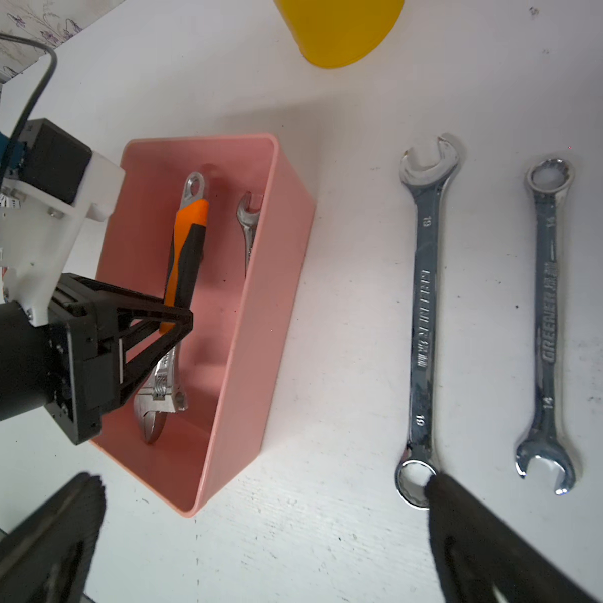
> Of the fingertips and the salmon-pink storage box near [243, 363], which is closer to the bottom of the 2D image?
The fingertips are closer to the bottom edge than the salmon-pink storage box near [243, 363].
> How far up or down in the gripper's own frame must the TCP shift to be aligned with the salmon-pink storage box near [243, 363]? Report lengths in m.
The gripper should go 0.049 meters down.
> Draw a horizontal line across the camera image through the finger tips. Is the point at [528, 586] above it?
No.
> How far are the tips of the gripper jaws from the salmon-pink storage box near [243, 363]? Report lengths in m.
My estimate: 0.133 meters.
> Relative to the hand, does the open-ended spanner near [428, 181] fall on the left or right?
The answer is right.
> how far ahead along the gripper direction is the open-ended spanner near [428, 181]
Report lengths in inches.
That'd be 7.2 inches.
